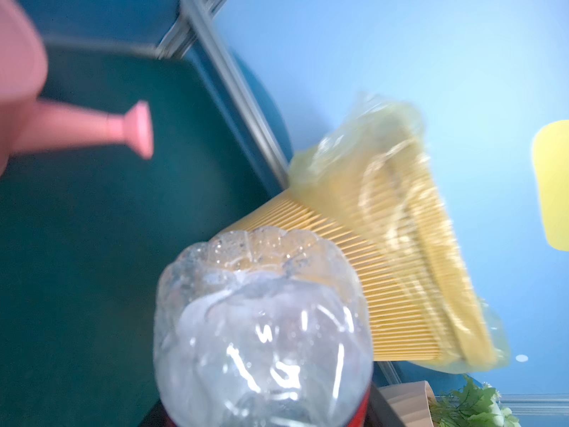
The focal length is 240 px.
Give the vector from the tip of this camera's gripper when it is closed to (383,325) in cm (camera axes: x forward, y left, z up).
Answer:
(14.4, -10.3, -4.4)

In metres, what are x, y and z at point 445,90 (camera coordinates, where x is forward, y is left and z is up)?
(0.442, -0.264, 0.188)

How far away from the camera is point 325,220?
22.6 centimetres

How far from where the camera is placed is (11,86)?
0.427 ft

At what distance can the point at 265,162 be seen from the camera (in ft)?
1.92

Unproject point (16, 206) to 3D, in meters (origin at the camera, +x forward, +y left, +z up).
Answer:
(0.192, 0.235, 0.007)

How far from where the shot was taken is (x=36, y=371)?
16.5 centimetres

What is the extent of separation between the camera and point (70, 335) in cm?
19.0

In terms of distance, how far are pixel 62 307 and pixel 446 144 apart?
0.60 meters

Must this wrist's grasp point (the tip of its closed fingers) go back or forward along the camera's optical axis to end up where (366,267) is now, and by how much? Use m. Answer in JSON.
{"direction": "forward", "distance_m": 0.127}

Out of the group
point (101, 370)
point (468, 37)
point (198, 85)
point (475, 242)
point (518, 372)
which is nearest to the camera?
point (101, 370)

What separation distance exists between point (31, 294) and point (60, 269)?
27 millimetres

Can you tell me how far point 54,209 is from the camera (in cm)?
21.5

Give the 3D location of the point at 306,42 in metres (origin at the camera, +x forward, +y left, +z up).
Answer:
(0.466, -0.035, 0.285)

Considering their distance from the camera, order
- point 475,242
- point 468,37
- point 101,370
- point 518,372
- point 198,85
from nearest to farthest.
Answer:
point 101,370 < point 468,37 < point 198,85 < point 475,242 < point 518,372

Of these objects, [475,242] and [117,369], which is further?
[475,242]

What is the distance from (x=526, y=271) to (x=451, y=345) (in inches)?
18.64

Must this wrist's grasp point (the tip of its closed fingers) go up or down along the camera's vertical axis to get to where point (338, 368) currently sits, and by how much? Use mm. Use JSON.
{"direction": "up", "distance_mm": 24}

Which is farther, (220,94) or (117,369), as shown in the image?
(220,94)

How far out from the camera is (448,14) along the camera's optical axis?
15.92 inches

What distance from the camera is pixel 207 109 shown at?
1.628ft

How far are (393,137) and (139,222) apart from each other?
28.5 cm

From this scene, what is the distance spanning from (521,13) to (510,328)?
594 millimetres

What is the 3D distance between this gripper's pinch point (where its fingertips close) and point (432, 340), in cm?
19.9

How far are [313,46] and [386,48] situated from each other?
0.12 m

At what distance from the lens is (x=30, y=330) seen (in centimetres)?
17.1

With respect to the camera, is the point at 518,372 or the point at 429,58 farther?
the point at 518,372
